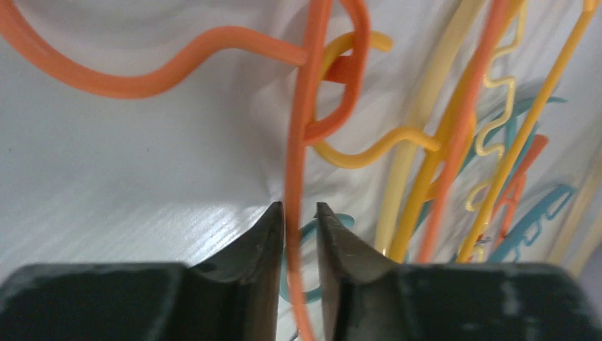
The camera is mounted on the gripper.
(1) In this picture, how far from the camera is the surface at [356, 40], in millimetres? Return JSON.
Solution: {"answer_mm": 117}
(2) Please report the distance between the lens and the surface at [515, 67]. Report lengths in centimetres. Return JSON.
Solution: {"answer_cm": 21.5}
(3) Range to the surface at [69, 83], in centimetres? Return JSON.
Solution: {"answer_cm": 9.0}
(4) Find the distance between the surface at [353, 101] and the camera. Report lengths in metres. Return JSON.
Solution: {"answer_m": 0.120}
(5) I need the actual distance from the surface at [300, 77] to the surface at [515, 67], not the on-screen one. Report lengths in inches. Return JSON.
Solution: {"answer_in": 7.4}
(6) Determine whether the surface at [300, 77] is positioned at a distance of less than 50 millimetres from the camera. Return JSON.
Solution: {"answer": false}
